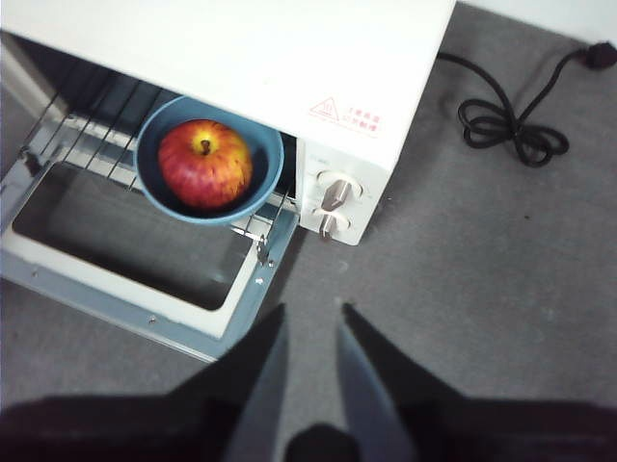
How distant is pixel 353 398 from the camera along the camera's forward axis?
4.10 inches

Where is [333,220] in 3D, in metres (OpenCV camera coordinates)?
(0.015, -0.008, 0.389)

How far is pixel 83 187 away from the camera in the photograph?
18.94 inches

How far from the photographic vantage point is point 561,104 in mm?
552

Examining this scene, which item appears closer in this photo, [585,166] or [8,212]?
[8,212]

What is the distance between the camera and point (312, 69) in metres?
0.302

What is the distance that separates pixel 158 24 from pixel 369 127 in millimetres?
165

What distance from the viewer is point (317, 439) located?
413 millimetres

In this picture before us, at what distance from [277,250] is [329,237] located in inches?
2.27

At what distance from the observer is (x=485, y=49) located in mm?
573

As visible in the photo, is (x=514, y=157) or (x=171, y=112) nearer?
(x=171, y=112)

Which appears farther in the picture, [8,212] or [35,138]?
[35,138]

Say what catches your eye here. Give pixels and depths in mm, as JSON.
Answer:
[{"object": "apple", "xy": [205, 164], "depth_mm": 332}]

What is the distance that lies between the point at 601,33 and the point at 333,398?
0.569 m

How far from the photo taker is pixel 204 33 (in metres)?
0.306

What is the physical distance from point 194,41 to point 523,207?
395mm

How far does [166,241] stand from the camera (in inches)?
18.38

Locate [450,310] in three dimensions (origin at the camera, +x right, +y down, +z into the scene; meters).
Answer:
(0.142, 0.085, 0.459)
